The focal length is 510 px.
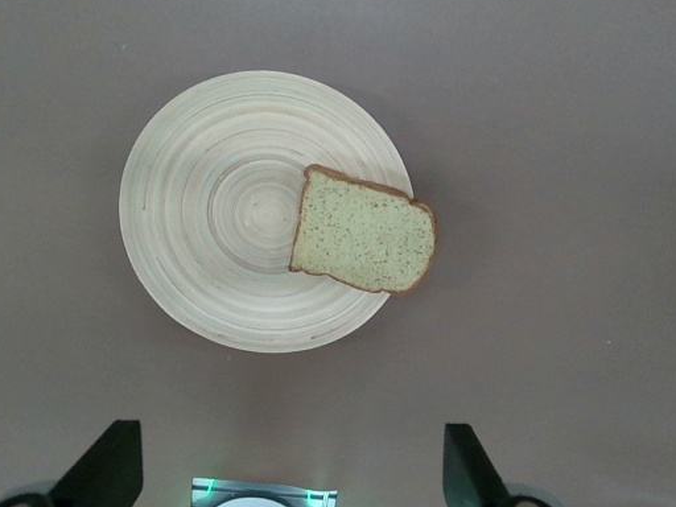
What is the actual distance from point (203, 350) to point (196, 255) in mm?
134

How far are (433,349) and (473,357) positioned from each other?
5.0cm

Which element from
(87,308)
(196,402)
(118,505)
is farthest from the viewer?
(196,402)

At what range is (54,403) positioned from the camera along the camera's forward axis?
2.097 ft

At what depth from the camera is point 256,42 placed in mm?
494

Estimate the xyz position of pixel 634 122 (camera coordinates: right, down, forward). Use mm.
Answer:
(307, -136, 529)

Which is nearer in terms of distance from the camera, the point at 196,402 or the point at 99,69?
the point at 99,69

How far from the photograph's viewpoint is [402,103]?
0.519 m

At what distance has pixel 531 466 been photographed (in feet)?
2.282

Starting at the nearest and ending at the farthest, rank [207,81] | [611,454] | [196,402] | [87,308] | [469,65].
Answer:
[207,81] < [469,65] < [87,308] < [196,402] < [611,454]

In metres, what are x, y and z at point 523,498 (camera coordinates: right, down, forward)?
(0.039, 0.051, 0.109)

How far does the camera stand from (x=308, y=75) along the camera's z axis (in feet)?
1.668

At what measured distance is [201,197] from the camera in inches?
21.05

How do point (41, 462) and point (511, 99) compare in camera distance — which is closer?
point (511, 99)

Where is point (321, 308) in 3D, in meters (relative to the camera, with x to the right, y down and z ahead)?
(-0.019, 0.061, 0.572)

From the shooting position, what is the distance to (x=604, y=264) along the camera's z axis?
0.589m

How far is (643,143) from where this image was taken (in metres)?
0.538

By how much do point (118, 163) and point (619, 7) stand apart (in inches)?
20.73

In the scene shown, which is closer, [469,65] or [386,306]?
[469,65]

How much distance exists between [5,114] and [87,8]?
140 millimetres

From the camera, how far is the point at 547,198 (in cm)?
55.8

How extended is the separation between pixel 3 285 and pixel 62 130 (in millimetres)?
203

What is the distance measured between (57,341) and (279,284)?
28.3cm
